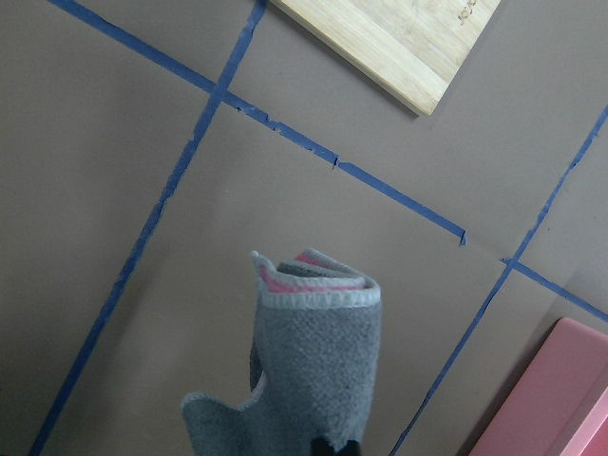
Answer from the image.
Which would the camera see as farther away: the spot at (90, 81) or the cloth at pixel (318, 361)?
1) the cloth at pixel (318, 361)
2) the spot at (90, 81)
2
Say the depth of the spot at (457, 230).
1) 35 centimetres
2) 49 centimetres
2
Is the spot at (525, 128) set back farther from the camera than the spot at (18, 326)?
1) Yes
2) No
1
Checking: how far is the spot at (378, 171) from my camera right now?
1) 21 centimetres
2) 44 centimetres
2
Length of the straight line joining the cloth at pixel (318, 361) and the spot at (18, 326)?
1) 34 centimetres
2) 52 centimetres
1
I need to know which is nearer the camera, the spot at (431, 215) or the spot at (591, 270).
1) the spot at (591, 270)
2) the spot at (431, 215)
2
